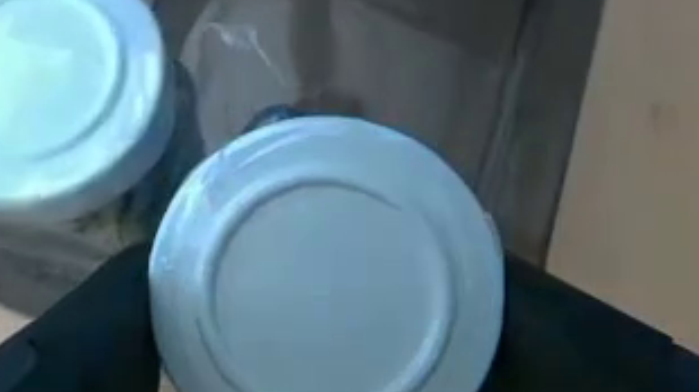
Is it the case that the point at 95,129 lies farther from the camera than the point at 43,357?
yep
depth from camera for the white lid located at 326,296
9.0 cm
Estimate how far from the lens the point at 263,271 is.
9.0 cm
